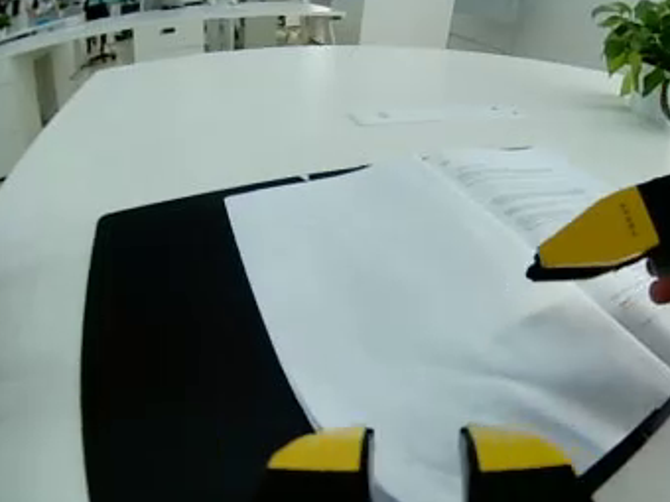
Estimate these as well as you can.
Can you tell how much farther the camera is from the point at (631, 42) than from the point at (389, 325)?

42.1 cm

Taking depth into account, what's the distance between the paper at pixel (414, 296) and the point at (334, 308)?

4.8 cm

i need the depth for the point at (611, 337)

19.9 cm

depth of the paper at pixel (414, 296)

23.9 cm

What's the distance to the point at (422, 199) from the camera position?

32.7 cm

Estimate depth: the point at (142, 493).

14.0 cm

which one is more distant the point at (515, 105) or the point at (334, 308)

the point at (515, 105)

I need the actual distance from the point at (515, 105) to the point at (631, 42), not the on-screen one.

38.6 cm

